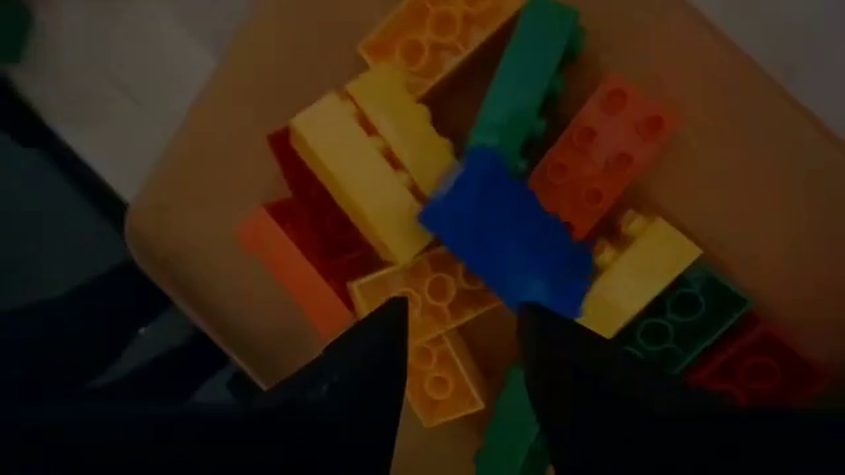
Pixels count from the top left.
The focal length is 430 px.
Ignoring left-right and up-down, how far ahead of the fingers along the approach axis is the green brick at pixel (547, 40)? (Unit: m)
Around 0.069 meters forward.

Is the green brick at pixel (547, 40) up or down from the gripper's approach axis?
For pointing at the green brick at pixel (547, 40), the required vertical shift in the end effector's frame is up.

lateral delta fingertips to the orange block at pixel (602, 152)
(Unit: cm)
5.4 centimeters right, approximately.

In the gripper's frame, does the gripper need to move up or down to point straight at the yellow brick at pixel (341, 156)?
For pointing at the yellow brick at pixel (341, 156), the required vertical shift in the end effector's frame is up.

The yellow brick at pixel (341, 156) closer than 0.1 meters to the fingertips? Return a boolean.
True

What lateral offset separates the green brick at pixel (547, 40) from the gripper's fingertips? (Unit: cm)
3.2 centimeters right to line up with the green brick at pixel (547, 40).

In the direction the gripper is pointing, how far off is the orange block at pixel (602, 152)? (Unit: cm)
The orange block at pixel (602, 152): 6.3 centimeters.

